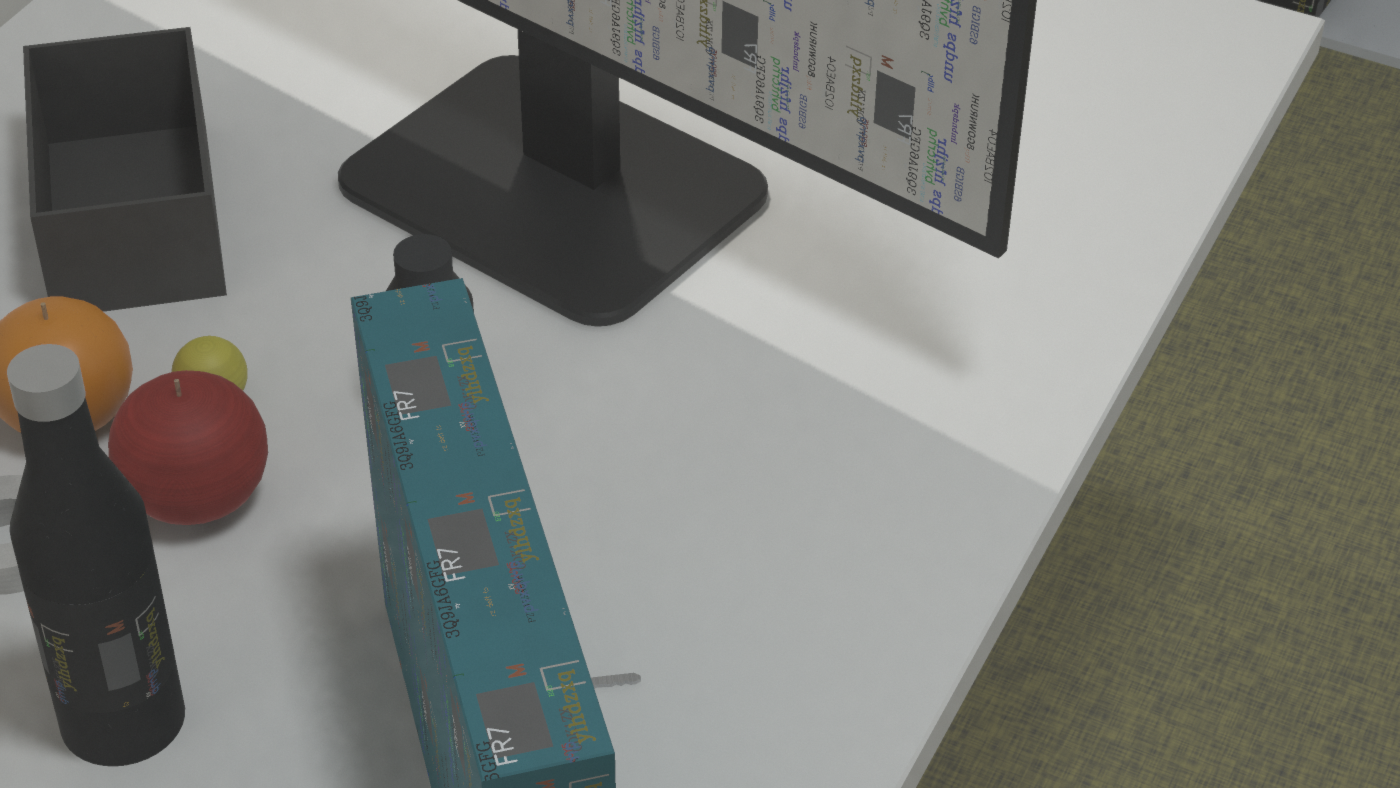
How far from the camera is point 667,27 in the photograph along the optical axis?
4.554ft

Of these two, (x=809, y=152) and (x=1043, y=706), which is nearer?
(x=809, y=152)

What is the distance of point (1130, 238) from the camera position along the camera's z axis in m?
1.513

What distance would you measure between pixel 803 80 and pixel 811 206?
195 millimetres

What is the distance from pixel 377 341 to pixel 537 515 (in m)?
0.130

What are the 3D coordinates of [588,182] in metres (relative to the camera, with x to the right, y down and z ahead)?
(-0.066, -0.125, 1.524)

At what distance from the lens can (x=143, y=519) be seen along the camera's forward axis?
1.149m

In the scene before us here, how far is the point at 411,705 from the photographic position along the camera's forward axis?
1.244 metres

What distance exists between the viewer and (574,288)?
1.461 m

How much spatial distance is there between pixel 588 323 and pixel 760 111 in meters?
0.163

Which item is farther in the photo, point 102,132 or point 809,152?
point 102,132

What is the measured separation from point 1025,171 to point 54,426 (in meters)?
0.680

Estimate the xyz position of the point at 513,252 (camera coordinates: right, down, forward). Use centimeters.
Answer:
(-10.8, -8.2, 148.3)

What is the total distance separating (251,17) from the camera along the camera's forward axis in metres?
1.666

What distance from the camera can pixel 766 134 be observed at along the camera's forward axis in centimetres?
138.7

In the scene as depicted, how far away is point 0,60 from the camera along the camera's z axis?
1630mm

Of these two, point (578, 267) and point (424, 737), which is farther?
point (578, 267)
